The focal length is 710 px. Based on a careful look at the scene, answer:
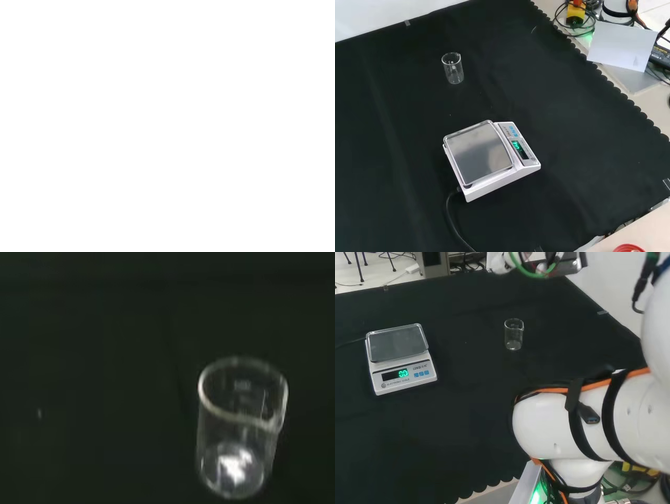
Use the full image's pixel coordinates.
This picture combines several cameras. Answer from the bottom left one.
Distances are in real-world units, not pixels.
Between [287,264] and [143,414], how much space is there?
291mm

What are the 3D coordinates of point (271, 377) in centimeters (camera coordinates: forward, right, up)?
(56.0, 8.2, 0.0)

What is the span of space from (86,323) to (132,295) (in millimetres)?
66

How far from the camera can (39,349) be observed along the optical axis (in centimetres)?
69.8

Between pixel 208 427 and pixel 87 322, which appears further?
pixel 87 322

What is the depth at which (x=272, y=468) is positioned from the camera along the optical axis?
0.600 metres

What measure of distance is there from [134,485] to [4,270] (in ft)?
1.082

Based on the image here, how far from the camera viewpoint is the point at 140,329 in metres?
0.725

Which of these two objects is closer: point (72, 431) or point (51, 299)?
point (72, 431)

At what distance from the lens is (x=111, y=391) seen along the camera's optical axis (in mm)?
660

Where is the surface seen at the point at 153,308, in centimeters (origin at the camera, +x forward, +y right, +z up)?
(75.1, -1.5, 7.4)

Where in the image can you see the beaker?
[241, 428]

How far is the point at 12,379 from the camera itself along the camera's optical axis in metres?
0.666

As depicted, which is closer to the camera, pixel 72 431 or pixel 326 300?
pixel 72 431

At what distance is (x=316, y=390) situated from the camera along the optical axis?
67.0 cm

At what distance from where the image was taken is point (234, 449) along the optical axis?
0.552m

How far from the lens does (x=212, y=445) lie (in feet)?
1.843

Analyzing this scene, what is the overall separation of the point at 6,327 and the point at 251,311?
255mm
